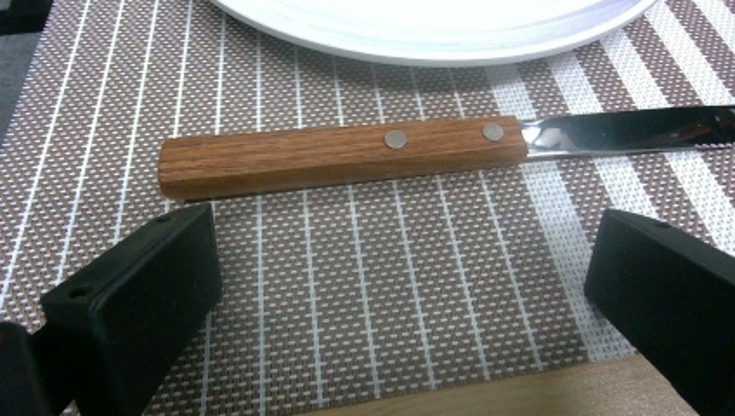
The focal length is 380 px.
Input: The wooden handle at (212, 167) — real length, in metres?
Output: approximately 0.095 m
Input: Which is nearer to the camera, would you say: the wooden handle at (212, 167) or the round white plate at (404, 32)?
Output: the wooden handle
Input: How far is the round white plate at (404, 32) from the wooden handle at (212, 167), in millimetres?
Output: approximately 73 mm
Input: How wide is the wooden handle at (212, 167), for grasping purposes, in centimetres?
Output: approximately 1.5 cm
